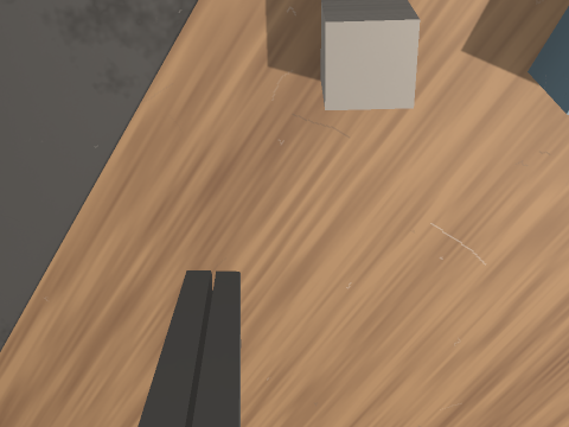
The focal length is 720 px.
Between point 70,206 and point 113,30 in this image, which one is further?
point 70,206

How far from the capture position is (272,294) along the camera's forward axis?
288mm

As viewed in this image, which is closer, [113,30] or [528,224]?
[113,30]

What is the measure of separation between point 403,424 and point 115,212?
6.30 inches

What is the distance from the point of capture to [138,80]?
24.4cm

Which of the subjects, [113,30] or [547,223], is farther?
[547,223]

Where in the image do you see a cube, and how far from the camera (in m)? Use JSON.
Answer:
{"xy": [369, 53], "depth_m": 0.211}

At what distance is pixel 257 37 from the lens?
236 mm

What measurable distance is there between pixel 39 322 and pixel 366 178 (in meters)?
0.147

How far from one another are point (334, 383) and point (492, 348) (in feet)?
0.223

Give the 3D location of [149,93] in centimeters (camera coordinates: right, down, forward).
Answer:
(-4.6, -4.1, 24.5)

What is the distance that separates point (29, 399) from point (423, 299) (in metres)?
0.178

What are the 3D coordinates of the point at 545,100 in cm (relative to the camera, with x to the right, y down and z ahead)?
(8.9, -3.9, 24.7)

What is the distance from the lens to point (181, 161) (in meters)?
0.258

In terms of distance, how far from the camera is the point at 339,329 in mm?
296

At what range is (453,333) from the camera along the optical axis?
29.8 centimetres

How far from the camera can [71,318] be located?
29.3 cm

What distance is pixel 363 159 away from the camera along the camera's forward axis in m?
0.258
